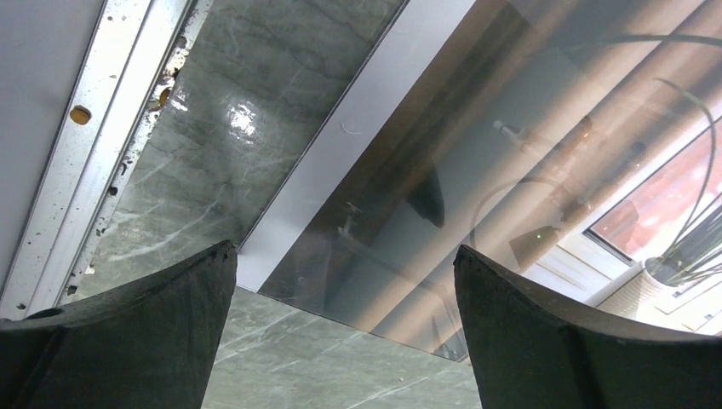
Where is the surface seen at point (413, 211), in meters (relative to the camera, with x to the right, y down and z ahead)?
(0.023, 0.002, 0.155)

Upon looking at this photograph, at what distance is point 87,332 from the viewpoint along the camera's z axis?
0.07 metres

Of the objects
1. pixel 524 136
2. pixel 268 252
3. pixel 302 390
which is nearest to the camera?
pixel 524 136

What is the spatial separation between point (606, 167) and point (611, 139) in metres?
0.01

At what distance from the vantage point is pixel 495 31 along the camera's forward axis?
0.386 feet

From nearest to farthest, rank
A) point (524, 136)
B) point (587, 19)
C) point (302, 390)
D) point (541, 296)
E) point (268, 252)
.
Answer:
point (541, 296) < point (587, 19) < point (524, 136) < point (268, 252) < point (302, 390)

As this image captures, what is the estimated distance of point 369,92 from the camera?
4.93 inches

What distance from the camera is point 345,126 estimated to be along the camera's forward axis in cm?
13.1

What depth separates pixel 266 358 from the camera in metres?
0.20

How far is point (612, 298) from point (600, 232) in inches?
2.31

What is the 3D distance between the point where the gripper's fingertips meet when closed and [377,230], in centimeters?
1.9

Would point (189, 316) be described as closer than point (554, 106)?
Yes

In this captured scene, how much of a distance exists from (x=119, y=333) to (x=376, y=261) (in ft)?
0.36

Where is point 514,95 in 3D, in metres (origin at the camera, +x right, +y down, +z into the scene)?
(0.055, -0.040, 0.130)

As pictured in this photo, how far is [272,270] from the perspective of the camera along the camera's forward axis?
166 mm

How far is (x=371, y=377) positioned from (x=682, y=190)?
0.631ft

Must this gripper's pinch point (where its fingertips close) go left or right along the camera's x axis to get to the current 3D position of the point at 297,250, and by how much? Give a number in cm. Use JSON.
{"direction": "left", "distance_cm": 2.1}

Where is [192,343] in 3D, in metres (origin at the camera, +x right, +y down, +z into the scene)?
(-0.050, 0.041, 0.110)

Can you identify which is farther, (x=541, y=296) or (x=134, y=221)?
(x=134, y=221)

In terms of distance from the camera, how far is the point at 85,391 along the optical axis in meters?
0.07

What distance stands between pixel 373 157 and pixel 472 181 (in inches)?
1.69

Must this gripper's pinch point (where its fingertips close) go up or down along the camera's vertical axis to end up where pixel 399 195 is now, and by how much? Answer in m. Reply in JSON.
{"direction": "up", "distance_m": 0.022}

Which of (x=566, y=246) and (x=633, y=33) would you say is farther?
(x=566, y=246)

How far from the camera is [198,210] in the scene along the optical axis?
14.5cm

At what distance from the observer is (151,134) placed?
12.6cm

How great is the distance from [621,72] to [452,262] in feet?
0.33

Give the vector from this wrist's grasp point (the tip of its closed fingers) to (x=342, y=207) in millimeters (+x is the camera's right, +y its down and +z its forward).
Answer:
(-1, -17, 1)
